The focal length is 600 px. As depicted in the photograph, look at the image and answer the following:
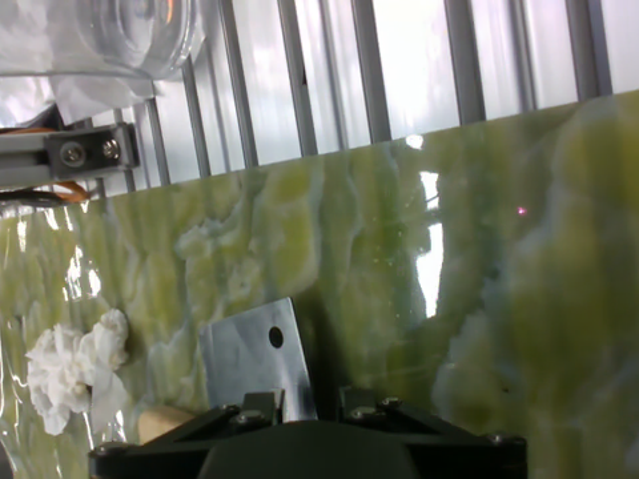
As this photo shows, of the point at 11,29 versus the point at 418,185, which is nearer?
the point at 418,185

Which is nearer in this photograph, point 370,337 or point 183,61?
point 370,337

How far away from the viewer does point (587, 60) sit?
0.17 m

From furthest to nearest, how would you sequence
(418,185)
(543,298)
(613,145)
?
(418,185)
(543,298)
(613,145)

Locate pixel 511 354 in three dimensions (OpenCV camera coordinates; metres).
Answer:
(0.065, 0.039, 0.206)

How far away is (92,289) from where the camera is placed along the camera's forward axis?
0.43 m

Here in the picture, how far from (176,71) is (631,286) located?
23.8 cm

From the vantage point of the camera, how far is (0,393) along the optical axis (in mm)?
594

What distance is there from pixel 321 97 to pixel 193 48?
0.09 metres

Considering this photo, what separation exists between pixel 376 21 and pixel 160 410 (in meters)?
0.26

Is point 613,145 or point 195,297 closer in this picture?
point 613,145

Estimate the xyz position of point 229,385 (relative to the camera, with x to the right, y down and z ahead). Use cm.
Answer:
(-4.3, 7.0, 28.8)

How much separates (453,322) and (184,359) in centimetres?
19.5

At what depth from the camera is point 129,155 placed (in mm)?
362

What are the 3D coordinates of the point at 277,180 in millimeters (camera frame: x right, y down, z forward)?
(-19, -27, 276)

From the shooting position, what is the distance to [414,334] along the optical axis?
0.23 m

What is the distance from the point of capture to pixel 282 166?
273 millimetres

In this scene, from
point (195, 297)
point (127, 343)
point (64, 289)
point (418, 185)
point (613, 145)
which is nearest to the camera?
point (613, 145)

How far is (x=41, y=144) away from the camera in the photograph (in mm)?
362

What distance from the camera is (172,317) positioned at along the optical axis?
36.2 centimetres

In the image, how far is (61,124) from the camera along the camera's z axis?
0.40m

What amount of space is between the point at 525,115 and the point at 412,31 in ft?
0.18

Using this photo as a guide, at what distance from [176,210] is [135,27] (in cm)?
9.9
